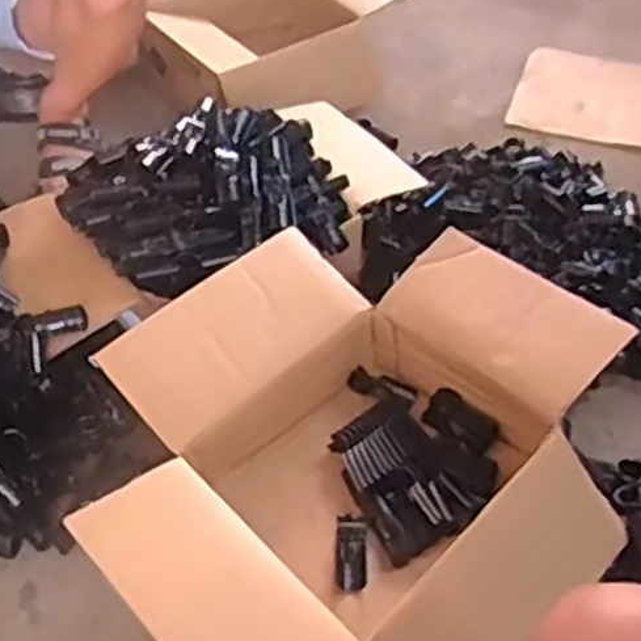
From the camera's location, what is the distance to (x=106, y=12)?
124.6cm

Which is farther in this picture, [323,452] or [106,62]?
[106,62]

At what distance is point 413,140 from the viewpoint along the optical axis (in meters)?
1.565

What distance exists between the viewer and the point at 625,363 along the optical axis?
1.195 m

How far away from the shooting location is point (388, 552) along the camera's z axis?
943 millimetres

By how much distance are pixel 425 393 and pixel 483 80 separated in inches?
35.78

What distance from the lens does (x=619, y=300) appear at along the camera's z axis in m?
1.249

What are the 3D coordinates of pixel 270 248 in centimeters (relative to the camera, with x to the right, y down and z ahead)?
(-5.7, -8.2, 104.7)

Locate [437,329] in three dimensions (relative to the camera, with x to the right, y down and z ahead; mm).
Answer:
(129, 10, 1022)

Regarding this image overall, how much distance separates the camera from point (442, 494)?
0.967 metres

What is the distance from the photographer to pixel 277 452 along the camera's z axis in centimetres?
106.7

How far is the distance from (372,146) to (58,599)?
2.314 ft

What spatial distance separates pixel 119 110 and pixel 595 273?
0.852 meters

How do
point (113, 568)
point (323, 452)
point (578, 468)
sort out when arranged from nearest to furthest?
point (113, 568)
point (578, 468)
point (323, 452)

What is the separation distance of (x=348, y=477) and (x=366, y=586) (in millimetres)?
126

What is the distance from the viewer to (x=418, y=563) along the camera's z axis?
0.919m

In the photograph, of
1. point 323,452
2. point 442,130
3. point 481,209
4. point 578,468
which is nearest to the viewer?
point 578,468

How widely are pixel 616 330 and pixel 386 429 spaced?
26.8 centimetres

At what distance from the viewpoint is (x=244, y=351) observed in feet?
3.311

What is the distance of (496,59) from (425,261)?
0.960m

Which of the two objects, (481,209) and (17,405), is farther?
(481,209)

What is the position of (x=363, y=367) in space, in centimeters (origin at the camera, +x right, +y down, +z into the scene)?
(5.2, 5.7, 112.1)

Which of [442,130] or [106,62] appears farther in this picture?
[442,130]
